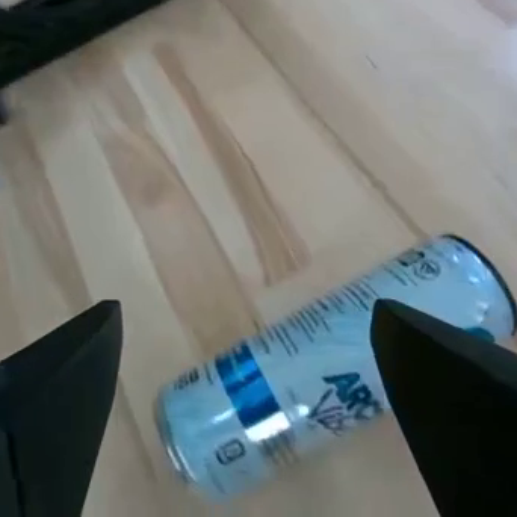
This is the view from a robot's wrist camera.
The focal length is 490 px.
(1) Robot, how far forward along the gripper's axis is the can at (336, 368) from your fingertips (cm)? Roughly is fine. Digits only.
Solution: 7
(2) For alignment with the can at (336, 368), how much vertical motion in the tool frame does the gripper need (cm)? Roughly is fine. Digits only. Count down as positive.
Solution: +6
(3) how far left or right do the fingers have to go to be in line with the can at (336, 368)
Report lengths in cm. Roughly is fine. Digits only. Count right as positive.
Solution: +4
